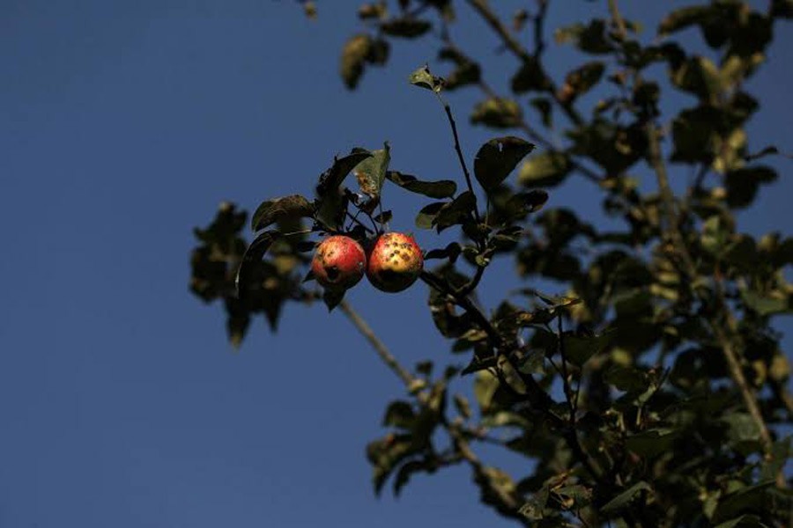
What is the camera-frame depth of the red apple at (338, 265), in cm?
328.2
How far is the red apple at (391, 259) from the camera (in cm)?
326.4
